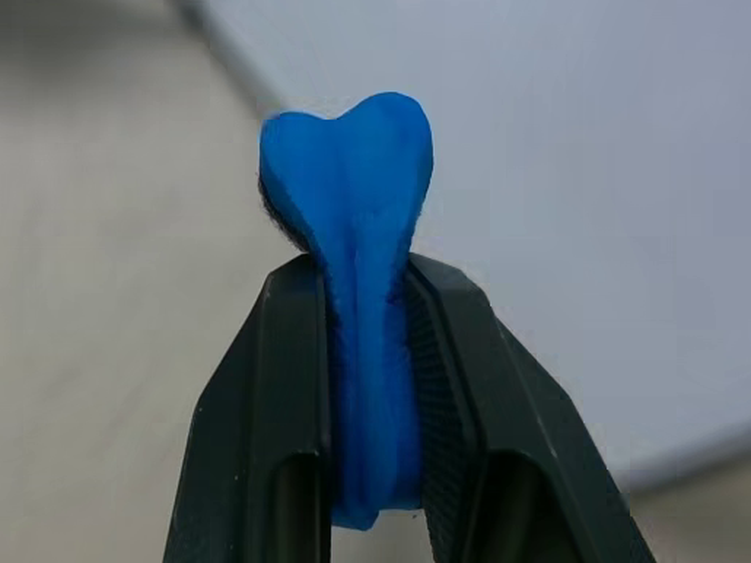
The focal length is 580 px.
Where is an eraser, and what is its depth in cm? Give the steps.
Pixel: (360, 228)
Opposite edges: (346, 111), (346, 527)
Span in the image = 527 − 111 = 416 px
True span ≈ 6.7 cm
Depth = focal length × true span / span in the image = 580 × 6.7 / 416 = 9.3 cm
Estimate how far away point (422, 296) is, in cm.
7.3
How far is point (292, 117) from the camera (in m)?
0.105
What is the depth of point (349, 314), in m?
0.079
